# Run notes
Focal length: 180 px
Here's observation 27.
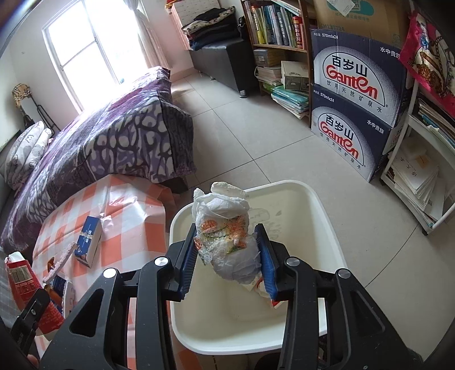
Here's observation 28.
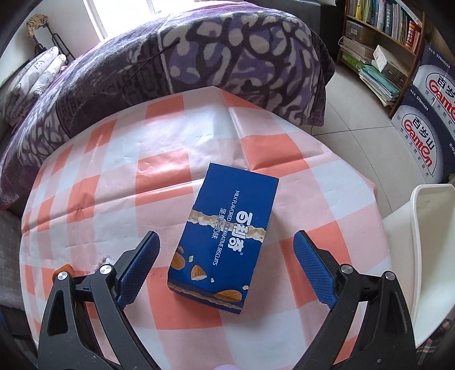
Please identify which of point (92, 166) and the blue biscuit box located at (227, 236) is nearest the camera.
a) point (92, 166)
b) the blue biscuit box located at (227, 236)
b)
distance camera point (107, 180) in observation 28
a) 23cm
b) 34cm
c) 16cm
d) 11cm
c)
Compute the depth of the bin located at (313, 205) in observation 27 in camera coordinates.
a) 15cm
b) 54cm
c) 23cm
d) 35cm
c)
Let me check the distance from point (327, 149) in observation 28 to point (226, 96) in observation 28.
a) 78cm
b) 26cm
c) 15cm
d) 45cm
c)
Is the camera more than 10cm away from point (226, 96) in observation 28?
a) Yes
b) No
a)
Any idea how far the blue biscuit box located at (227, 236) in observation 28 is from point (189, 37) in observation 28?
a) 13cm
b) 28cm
b)
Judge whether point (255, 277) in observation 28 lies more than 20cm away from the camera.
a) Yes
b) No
b)
